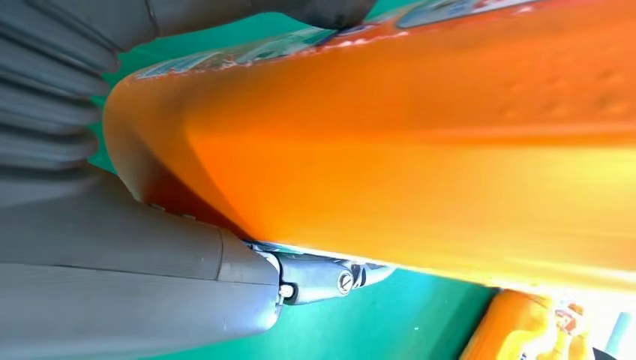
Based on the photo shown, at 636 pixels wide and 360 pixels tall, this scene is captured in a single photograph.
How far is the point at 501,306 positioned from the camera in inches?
15.16

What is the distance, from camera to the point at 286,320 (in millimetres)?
245

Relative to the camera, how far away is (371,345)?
0.983 ft

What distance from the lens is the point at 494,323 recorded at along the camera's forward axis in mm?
374

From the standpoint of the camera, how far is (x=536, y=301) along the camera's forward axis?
378 millimetres

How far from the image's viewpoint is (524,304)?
14.81 inches

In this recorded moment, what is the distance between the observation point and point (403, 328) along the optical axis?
0.319 meters

